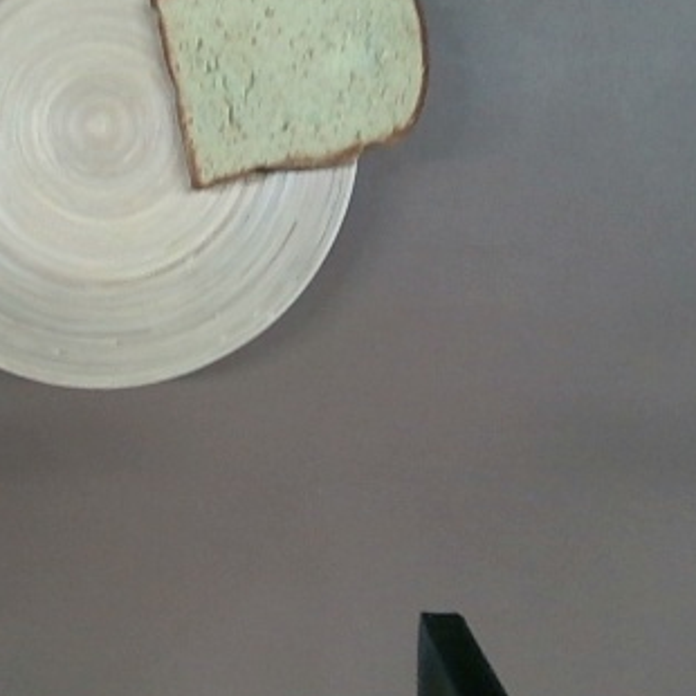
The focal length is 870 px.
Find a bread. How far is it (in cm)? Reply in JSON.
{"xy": [295, 57], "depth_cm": 46.7}
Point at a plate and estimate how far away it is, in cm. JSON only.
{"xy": [5, 147], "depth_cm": 51.9}
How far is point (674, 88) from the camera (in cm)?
52.1
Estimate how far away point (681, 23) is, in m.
0.514
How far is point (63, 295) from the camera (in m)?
0.524
